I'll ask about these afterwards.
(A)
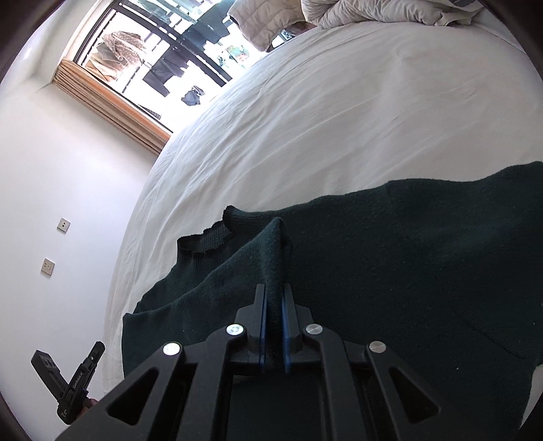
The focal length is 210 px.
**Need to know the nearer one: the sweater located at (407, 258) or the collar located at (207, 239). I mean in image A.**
The sweater.

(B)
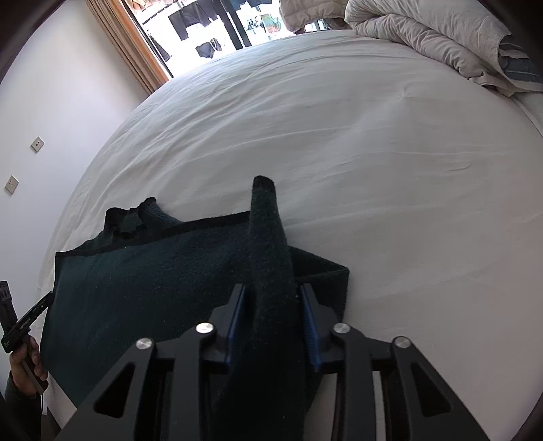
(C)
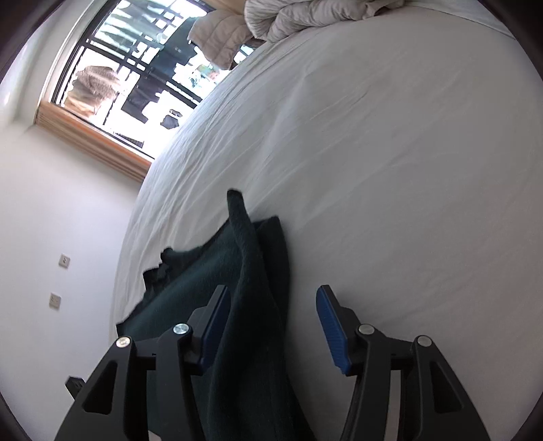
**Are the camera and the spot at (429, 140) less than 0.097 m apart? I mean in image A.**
Nope.

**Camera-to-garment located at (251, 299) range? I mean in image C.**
0.144 m.

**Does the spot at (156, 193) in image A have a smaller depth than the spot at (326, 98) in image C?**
Nope.

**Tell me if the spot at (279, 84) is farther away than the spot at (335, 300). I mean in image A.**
Yep.

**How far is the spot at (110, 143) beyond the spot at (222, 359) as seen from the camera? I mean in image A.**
1.491 m.

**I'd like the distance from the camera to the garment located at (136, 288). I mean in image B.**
0.156 m.

